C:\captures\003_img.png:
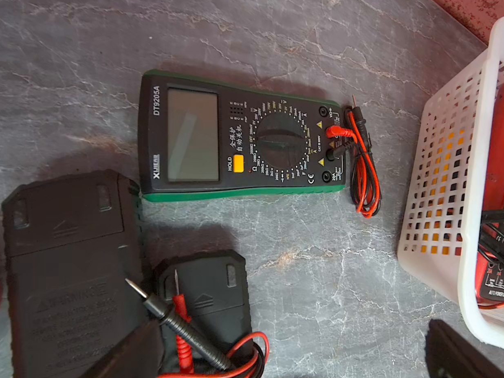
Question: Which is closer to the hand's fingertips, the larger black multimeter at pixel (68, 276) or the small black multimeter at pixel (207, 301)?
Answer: small black multimeter

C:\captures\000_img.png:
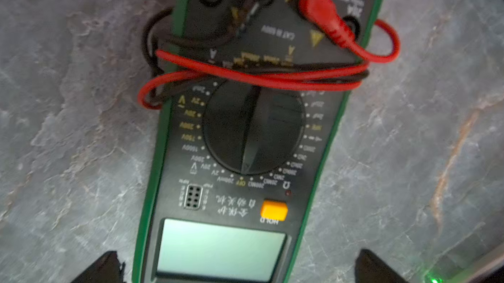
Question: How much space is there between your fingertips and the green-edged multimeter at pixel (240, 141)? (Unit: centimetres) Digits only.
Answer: 4.7

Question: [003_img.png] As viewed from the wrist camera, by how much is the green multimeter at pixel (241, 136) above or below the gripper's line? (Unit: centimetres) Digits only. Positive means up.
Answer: +2.0

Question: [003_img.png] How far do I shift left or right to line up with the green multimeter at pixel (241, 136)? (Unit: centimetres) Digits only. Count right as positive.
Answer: -3.9

